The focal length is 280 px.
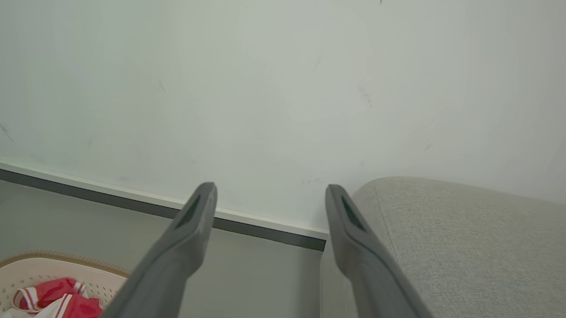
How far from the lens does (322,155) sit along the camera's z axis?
2.078 feet

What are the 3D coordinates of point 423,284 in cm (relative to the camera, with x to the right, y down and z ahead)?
(14.6, 13.1, 28.3)

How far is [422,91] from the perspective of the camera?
0.546 meters

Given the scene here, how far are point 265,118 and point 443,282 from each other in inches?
17.48

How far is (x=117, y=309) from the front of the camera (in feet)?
0.187

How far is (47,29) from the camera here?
579 mm

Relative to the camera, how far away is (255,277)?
25.45 inches

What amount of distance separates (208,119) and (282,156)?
18.7 cm

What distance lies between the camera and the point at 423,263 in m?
0.305

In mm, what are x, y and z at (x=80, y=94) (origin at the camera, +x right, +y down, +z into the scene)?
(-478, -152, 639)

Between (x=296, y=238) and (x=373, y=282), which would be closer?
(x=373, y=282)

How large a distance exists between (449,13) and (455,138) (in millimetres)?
236

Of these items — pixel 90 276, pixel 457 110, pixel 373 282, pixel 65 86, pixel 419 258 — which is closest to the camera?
pixel 373 282

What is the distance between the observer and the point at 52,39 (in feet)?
1.926

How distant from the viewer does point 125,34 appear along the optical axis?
1.856 ft

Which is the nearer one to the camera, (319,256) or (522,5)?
(522,5)

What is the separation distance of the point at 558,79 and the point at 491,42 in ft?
0.487

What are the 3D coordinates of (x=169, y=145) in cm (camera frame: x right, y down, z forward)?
(-27.7, -3.3, 67.0)

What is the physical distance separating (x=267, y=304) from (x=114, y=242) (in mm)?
408

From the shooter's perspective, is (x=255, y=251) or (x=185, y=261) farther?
(x=255, y=251)

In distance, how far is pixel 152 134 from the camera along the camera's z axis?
66.3cm

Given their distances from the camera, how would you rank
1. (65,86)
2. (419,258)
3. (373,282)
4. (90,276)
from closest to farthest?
1. (373,282)
2. (419,258)
3. (90,276)
4. (65,86)

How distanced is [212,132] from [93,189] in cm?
40.8
